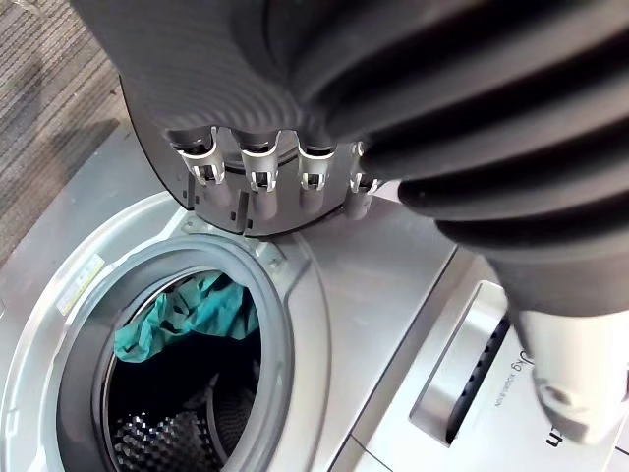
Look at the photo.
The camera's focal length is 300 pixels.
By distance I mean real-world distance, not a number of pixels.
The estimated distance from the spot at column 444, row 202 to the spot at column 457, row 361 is 19 centimeters.
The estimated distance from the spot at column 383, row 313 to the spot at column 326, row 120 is 21 centimeters.
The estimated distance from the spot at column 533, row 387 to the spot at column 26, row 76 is 78 centimeters.
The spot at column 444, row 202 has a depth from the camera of 7 centimeters.
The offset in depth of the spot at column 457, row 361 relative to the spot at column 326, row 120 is 15 centimeters.
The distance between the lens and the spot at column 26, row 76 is 48 centimeters.
